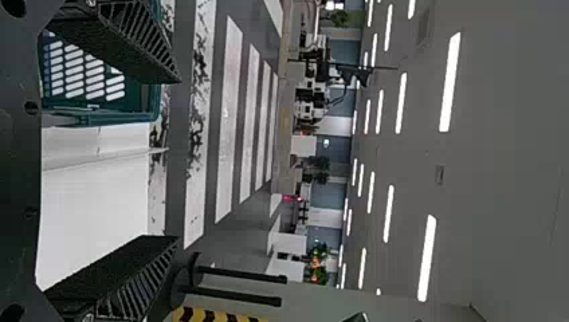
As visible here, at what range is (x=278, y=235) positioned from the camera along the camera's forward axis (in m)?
7.610

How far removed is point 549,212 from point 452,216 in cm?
145.0

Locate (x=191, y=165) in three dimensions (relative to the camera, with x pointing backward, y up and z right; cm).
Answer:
(-252.4, -5.3, -81.0)

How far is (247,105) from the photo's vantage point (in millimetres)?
4107

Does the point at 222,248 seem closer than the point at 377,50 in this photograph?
Yes

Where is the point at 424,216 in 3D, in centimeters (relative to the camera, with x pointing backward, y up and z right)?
(-431.8, -85.2, 208.6)

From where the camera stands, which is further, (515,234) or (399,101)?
(399,101)

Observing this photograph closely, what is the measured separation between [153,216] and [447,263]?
3.300 metres

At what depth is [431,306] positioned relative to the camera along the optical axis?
2.794 m

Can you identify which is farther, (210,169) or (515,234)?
(210,169)

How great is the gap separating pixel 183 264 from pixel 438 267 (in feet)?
10.140

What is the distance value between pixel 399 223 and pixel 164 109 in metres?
4.930

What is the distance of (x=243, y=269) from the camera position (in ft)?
15.599

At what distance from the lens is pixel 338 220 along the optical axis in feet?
47.915

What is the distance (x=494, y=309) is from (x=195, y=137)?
9.862ft

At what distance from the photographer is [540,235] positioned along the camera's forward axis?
2085 mm

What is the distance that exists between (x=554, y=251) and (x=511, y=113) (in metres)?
1.196

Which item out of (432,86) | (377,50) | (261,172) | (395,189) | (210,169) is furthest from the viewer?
(377,50)

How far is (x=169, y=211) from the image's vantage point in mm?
2231

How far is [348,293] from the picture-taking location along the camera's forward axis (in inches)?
116.32

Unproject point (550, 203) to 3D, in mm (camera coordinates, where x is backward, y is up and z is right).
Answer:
(-2023, -307, 1867)

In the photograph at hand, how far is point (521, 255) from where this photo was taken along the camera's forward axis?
7.400ft

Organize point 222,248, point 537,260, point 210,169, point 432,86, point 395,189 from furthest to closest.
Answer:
1. point 395,189
2. point 432,86
3. point 222,248
4. point 210,169
5. point 537,260
